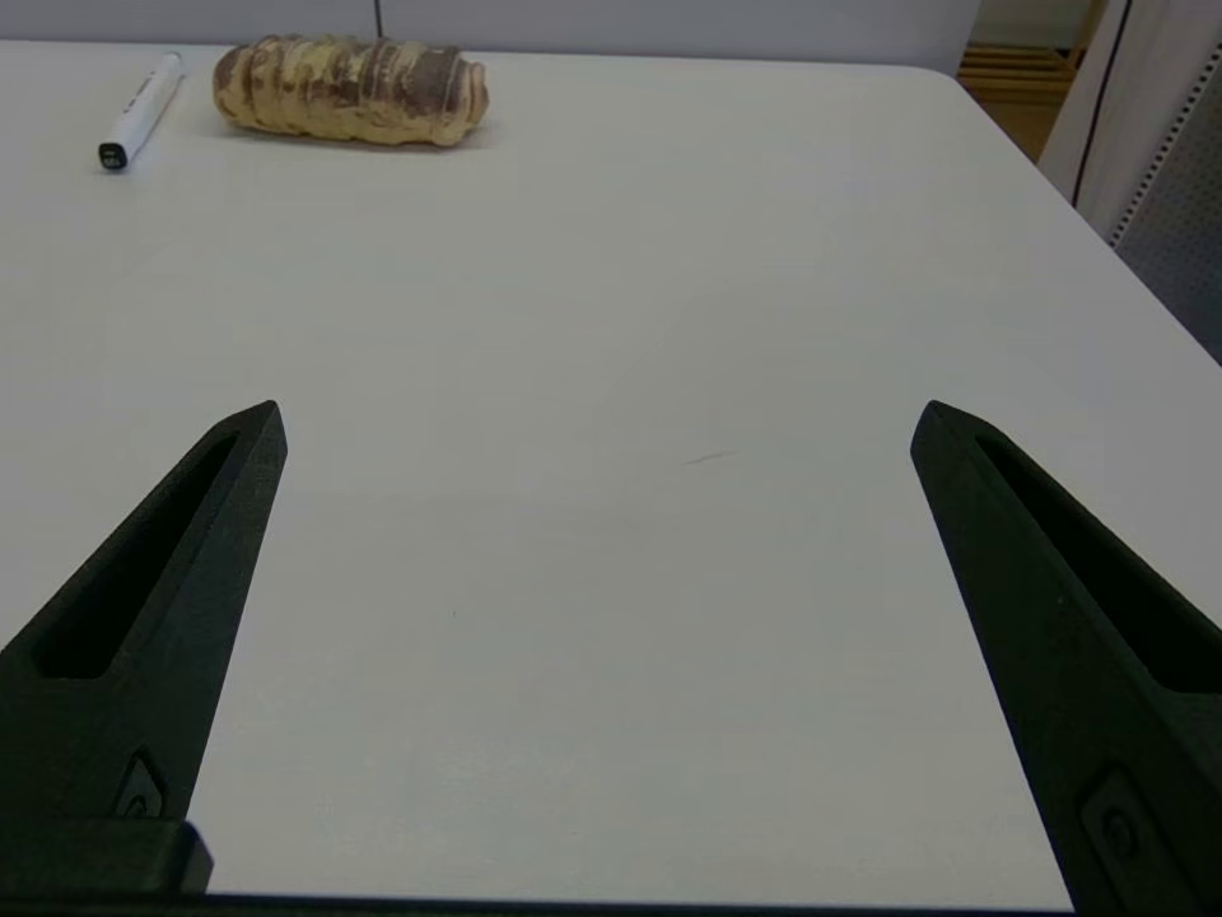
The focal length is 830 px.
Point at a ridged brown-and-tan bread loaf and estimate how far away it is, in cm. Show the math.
Location: (329, 87)
Edge pixels: (215, 81), (486, 98)
Size in the image = √((486 − 215)² + (98 − 81)²) = 272 px
Actual size ≈ 15.4 cm
Distance = focal length × actual size ÷ size in the image = 830 × 15.4 ÷ 272 = 47.0 cm
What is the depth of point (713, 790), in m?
0.199
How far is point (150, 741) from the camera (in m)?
0.080
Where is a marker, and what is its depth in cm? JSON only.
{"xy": [136, 119], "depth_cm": 47.0}
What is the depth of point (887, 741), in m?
0.208
